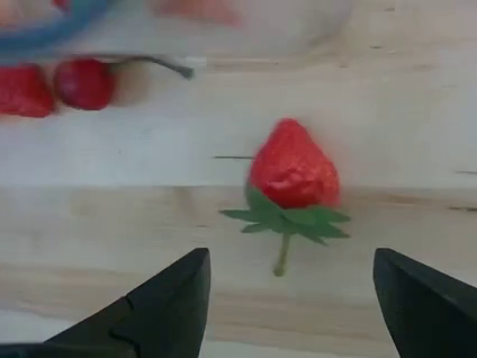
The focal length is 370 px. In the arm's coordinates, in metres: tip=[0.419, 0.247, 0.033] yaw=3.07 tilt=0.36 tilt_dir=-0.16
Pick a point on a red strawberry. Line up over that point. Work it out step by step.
Red strawberry: at (7, 89)
Going straight down, the gripper lands at: (323, 229)
Error right in the picture ~ -0.134 m
Error up in the picture ~ 0.048 m
Picture right, in the arm's axes = (cos(yaw), sin(yaw)) = (cos(3.07), sin(3.07)) = (-0.997, 0.072)
Picture up, in the arm's axes = (-sin(yaw), cos(yaw)) = (-0.072, -0.997)
Move = error right * picture right + error up * picture up = -0.134 * (-0.997, 0.072) + 0.048 * (-0.072, -0.997) = (0.130, -0.058) m
Target = tip + move = (0.419, 0.247) + (0.130, -0.058) = (0.549, 0.189) m
Length of the move = sqrt(0.130**2 + (-0.058)**2) = 0.142 m
Already lined up (within 0.02 m)? 0.142 >= 0.02, so no
